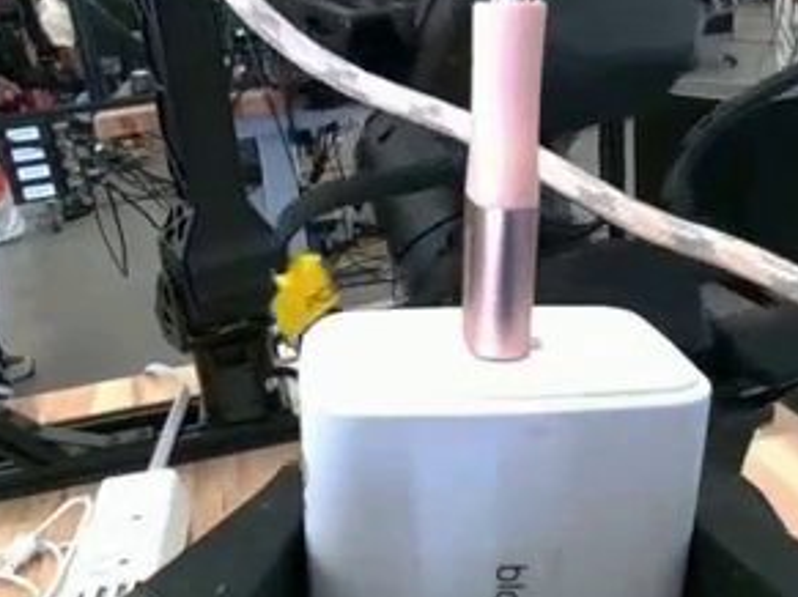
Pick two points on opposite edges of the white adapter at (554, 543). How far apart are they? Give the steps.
True size ~ 3.8 cm
Edges: (308, 548), (689, 541)
Apparent size = sqrt((689 - 308)**2 + (548 - 541)**2) = 381 px
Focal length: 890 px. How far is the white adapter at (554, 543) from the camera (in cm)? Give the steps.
Depth = focal length * true size / apparent size = 890 * 3.8 / 381 = 8.9 cm
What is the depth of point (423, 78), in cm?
27.4
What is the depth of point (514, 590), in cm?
8.7
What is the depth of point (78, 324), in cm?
296.1
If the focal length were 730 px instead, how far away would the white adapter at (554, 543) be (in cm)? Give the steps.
Depth = focal length * true size / apparent size = 730 * 3.8 / 381 = 7.3 cm
